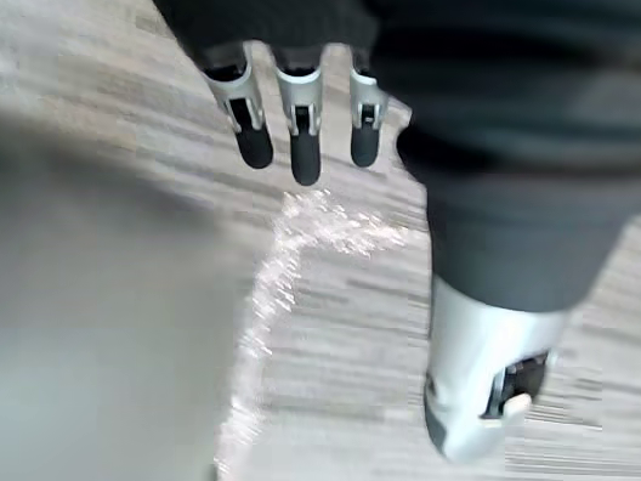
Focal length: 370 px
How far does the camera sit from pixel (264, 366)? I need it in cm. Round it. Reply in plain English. Close to 56 centimeters.
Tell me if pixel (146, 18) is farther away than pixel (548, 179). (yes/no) Yes.
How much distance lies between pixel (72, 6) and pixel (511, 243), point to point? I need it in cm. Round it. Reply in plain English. roughly 66 centimeters
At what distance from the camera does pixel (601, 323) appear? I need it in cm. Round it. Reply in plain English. 82 centimeters from the camera.
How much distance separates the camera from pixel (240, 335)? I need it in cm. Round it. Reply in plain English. I'd say 55 centimeters.
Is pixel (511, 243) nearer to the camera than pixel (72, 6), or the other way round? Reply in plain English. Pixel (511, 243) is closest.
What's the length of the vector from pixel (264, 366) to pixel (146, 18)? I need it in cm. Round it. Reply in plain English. About 53 centimeters, straight-line.
